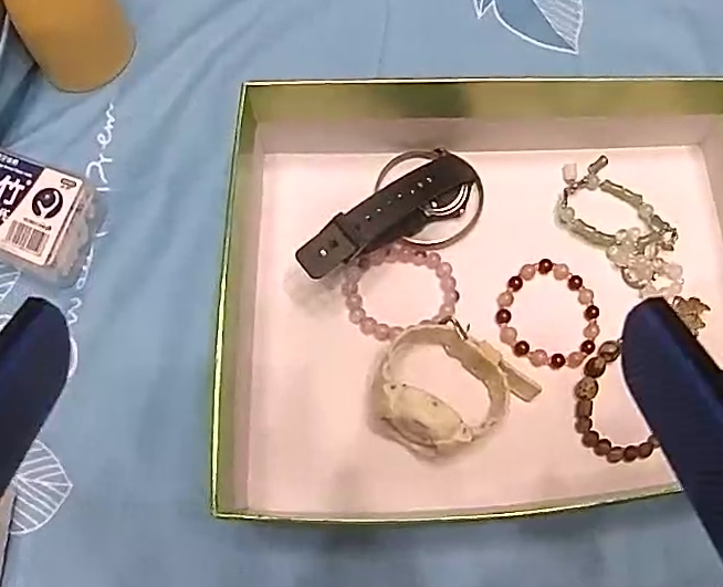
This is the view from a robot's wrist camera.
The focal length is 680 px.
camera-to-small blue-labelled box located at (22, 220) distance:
33.6 centimetres.
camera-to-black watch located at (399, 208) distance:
32.8 centimetres.
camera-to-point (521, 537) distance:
32.0 centimetres.
